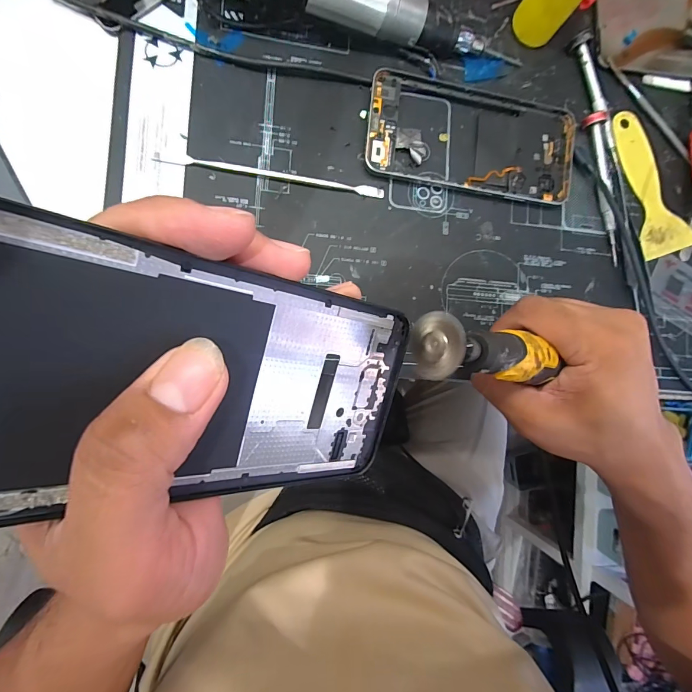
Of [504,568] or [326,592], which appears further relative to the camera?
[504,568]

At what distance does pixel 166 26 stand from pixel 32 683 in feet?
1.222

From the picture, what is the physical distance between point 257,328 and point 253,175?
0.620ft

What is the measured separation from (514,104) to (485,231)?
0.100 m

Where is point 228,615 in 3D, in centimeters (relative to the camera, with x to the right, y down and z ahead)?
(-7.5, 17.2, 24.1)

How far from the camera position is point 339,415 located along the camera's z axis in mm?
154

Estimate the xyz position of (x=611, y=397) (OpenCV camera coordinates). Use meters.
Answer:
(0.137, 0.026, 0.194)

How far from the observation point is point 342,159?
278mm

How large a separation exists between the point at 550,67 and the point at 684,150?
131mm

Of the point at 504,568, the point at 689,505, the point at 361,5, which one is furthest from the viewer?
the point at 504,568

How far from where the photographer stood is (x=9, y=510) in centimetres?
9.3

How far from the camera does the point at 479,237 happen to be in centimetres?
29.2

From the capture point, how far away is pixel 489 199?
0.294 meters

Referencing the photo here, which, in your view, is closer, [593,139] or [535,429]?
[535,429]

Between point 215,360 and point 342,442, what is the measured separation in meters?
0.075

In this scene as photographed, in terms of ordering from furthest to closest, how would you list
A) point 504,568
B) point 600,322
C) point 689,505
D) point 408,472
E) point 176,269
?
point 504,568 → point 408,472 → point 689,505 → point 600,322 → point 176,269

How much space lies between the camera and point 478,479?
1.560 ft

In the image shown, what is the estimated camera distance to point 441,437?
1.644ft

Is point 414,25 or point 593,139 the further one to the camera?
point 593,139

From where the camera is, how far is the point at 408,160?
284mm

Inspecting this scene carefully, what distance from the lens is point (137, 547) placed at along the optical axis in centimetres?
9.1

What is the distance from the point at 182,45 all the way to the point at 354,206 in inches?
6.25

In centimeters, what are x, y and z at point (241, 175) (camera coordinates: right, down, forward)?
(-7.4, -12.0, 26.6)
